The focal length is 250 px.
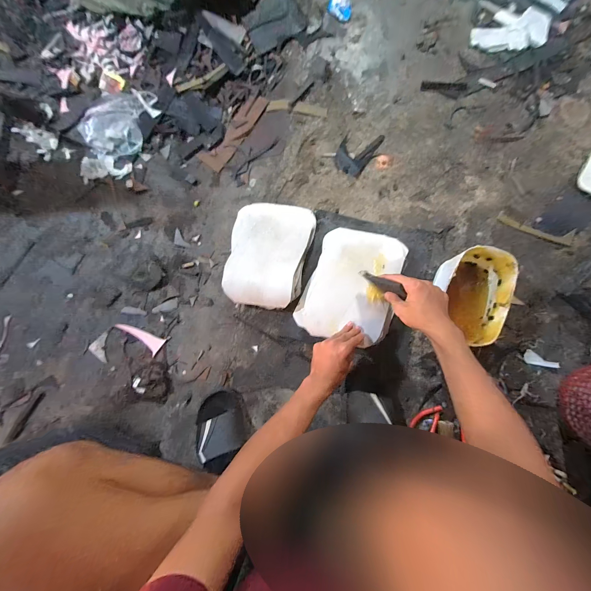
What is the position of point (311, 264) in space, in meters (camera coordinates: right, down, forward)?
(0.040, -0.080, 0.647)

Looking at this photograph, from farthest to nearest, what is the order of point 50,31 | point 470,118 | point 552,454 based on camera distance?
1. point 50,31
2. point 470,118
3. point 552,454

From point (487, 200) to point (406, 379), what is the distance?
1.614 feet

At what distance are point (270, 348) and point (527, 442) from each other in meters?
0.475

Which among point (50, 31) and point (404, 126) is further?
point (50, 31)

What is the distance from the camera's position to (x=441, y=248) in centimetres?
64.0

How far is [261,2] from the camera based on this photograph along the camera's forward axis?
0.790 meters

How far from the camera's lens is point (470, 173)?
2.146 feet

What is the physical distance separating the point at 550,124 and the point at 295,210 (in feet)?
2.281

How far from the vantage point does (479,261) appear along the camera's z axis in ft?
1.893

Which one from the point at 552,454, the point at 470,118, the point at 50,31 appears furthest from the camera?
the point at 50,31

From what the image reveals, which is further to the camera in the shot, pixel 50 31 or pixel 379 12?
pixel 50 31

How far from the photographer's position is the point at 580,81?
660mm

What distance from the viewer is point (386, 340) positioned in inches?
24.51

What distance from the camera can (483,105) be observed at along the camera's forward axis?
679mm

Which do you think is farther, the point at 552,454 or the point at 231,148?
the point at 231,148

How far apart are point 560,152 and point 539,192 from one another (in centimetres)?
12.4

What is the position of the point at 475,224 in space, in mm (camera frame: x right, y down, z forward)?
(450, -176, 634)

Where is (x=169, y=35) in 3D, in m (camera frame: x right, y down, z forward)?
(-0.390, -0.803, 0.786)

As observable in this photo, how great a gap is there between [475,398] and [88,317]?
917mm

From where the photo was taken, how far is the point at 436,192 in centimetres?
66.3

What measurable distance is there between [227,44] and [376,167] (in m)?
0.607

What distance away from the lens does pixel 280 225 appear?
0.626 meters
